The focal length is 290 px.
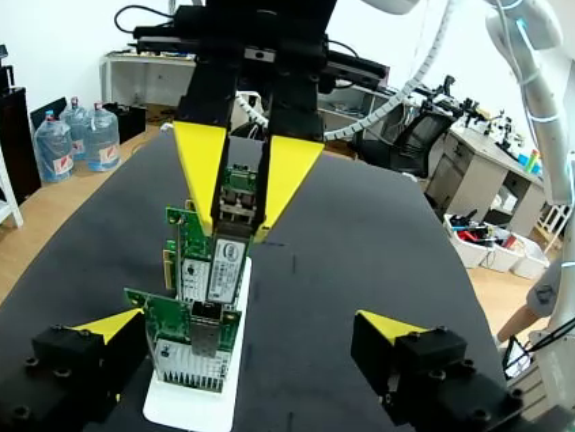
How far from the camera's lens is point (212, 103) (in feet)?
0.415

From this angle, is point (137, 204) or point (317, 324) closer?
point (317, 324)

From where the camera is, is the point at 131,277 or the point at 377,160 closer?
the point at 131,277

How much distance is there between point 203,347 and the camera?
147mm

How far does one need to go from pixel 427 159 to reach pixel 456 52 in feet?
5.332

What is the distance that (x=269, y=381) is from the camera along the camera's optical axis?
0.251 m

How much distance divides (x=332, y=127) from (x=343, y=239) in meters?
2.536

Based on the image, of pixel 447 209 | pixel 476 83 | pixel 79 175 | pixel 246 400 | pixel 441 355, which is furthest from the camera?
pixel 476 83

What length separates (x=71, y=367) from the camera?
0.162 ft

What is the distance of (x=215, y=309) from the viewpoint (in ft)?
0.439

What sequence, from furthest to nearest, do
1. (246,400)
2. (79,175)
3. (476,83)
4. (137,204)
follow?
(476,83)
(79,175)
(137,204)
(246,400)

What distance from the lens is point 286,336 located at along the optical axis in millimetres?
298

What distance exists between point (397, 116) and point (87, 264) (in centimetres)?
281.6

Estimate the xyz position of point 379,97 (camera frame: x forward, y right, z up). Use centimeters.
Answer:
(246.7, 90.9, 111.3)

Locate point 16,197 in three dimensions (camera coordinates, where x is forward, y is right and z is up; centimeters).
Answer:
(118.1, -166.5, 10.6)

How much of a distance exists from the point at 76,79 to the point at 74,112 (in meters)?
0.533

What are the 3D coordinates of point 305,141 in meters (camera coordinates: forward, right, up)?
(0.136, 0.009, 0.036)

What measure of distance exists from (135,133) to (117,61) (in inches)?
35.33

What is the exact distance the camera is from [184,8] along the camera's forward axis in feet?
0.401

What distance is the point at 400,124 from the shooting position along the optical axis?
243.8 cm

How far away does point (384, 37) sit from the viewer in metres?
2.435

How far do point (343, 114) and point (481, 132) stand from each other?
154.4cm
